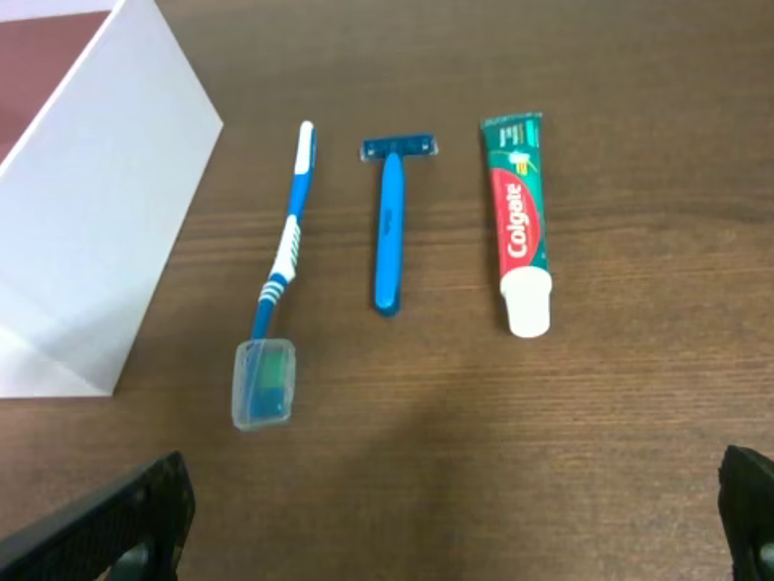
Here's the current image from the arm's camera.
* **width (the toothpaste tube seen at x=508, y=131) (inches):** 0.8
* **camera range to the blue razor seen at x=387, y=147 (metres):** 0.299
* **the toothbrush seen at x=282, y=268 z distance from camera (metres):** 0.249
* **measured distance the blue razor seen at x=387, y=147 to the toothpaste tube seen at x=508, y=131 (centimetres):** 6.9
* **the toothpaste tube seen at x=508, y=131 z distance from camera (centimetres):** 28.4
